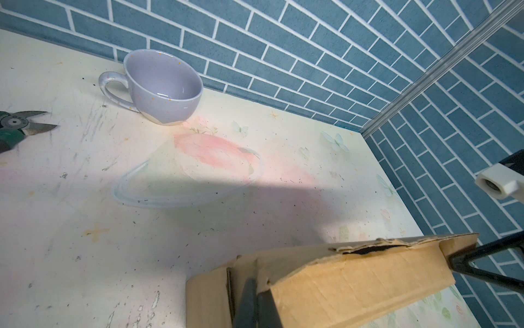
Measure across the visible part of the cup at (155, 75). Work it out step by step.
Physical size: about 11.7 cm
Edges: (138, 112), (166, 53)
Apparent size = sqrt((166 - 138)^2 + (112 - 53)^2) = 65 px
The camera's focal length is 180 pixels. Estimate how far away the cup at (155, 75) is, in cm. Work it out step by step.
Distance from the camera = focal length * physical size / apparent size = 180 * 11.7 / 65 = 32.4 cm
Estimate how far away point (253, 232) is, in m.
0.320
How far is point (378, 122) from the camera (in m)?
0.777
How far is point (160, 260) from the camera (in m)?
0.241
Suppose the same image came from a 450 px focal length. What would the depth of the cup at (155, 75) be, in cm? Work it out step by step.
Distance from the camera = focal length * physical size / apparent size = 450 * 11.7 / 65 = 81.0 cm
